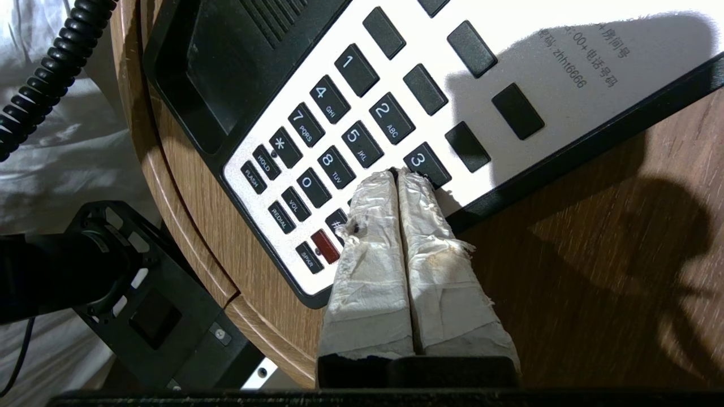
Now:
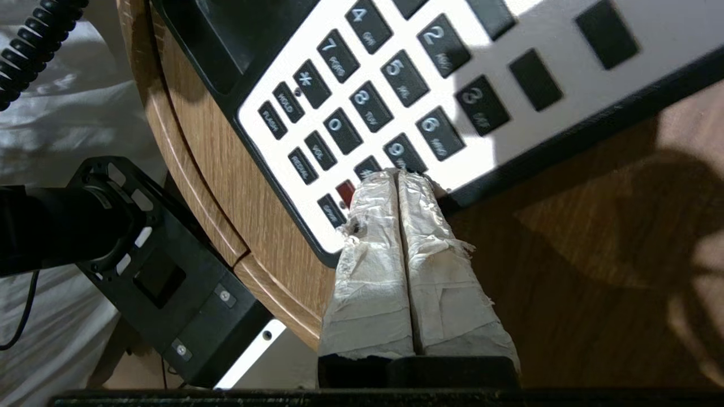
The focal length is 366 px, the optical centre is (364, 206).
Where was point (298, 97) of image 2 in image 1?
[275, 158]
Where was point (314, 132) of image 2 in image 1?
[290, 188]
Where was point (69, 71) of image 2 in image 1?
[70, 123]
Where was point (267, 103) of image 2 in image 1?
[248, 162]
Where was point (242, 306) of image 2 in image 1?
[238, 344]
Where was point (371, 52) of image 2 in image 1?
[333, 122]
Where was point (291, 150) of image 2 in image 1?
[270, 203]
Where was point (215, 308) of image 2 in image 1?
[211, 347]
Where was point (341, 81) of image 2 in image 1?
[310, 146]
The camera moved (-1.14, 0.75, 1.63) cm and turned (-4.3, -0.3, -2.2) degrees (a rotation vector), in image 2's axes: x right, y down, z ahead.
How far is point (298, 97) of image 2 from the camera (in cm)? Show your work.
In image 1: (275, 158)
Lens distortion: small
With the camera's turn undone = (275, 158) rotated by (4.3, 0.3, 2.2) degrees = (278, 126)
Shift in y = 126 - 97 = 29 px
Pixels from centre = 126 - 206 = -80 px
Depth = (focal length × move down - pixels from centre × move ahead) / shift = (366 × 0.75 - (-80) × 1.63) / 29 = (274.5 - (-130.4)) / 29 = 404.9 / 29 = 14.0 cm
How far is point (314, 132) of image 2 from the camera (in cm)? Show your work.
In image 1: (290, 188)
Lens distortion: small
With the camera's turn undone = (290, 188) rotated by (4.3, 0.3, 2.2) degrees = (293, 158)
Shift in y = 158 - 132 = 26 px
Pixels from centre = 158 - 206 = -48 px
Depth = (focal length × move down - pixels from centre × move ahead) / shift = (366 × 0.75 - (-48) × 1.63) / 26 = (274.5 - (-78.24)) / 26 = 352.74 / 26 = 13.6 cm
